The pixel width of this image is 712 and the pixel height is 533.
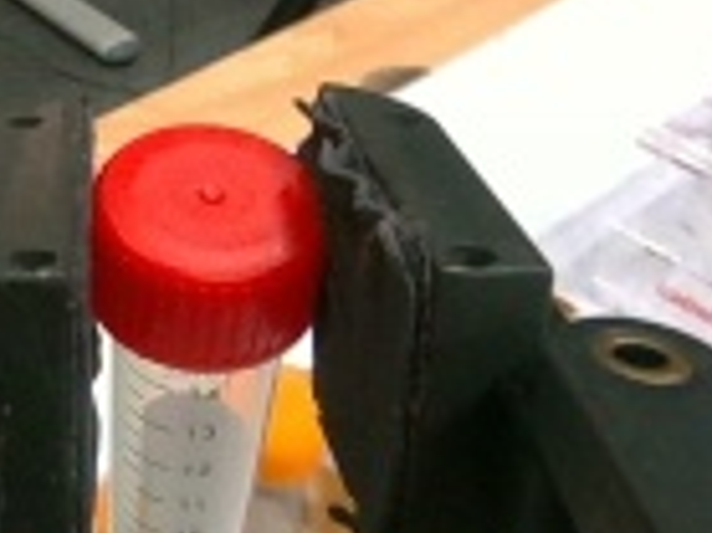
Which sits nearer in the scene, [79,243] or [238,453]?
[79,243]

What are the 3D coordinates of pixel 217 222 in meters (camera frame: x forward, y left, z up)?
(0.090, 0.011, 0.003)

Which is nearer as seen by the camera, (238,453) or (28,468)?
(28,468)

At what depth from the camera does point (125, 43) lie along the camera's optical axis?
66.38 inches

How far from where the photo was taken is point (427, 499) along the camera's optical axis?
0.083 m

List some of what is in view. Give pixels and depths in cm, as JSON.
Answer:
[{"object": "red-capped tube", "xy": [192, 422], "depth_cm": 9.9}]

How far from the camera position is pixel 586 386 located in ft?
0.241

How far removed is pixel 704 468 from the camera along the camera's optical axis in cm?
6.8

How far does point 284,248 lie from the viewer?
9.0 cm

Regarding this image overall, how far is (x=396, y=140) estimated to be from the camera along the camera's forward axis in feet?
0.307

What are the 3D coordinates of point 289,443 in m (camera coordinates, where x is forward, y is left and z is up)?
(0.210, 0.013, -0.032)

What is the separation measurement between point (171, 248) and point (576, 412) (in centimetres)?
3.2

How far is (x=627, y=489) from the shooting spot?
66 mm

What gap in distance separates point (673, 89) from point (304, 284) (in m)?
0.497

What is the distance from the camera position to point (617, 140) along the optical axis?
1.714 ft

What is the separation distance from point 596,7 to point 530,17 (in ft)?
0.123

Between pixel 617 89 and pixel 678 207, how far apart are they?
0.473 ft
